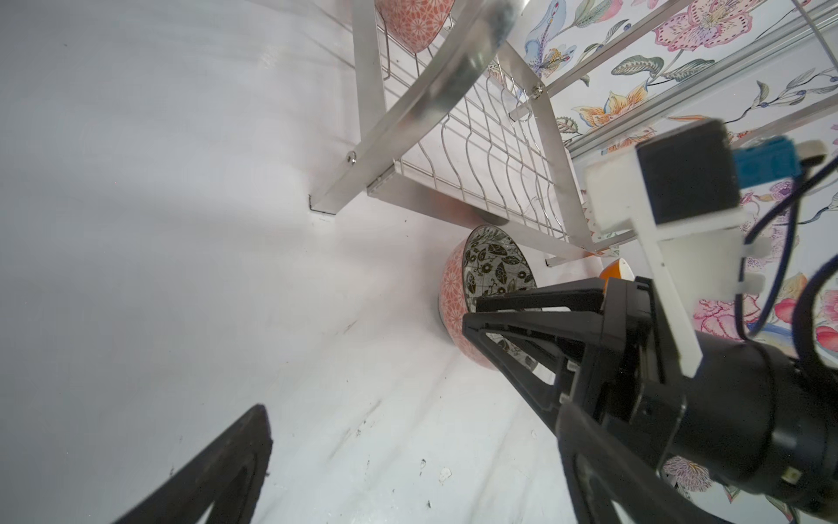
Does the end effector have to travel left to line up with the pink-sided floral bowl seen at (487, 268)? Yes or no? No.
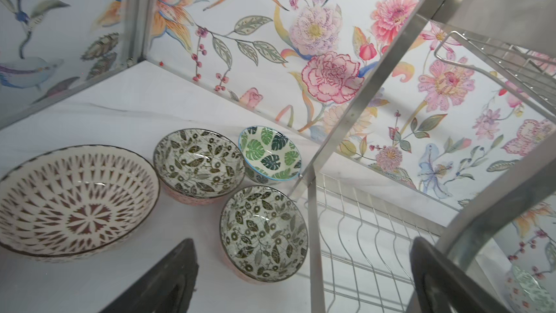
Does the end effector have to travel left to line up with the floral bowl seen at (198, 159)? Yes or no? Yes.
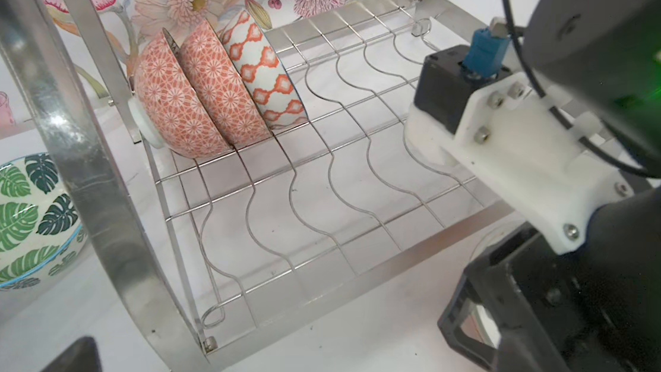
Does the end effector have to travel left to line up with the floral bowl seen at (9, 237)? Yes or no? Yes.
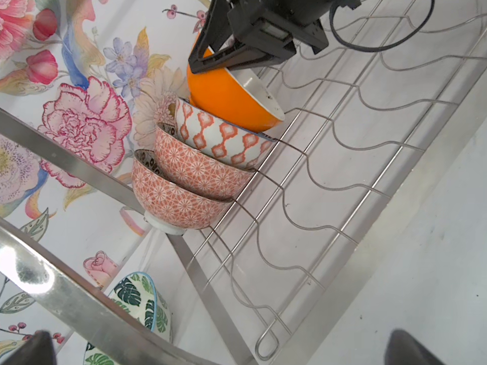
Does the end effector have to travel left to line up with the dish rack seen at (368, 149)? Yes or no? No.
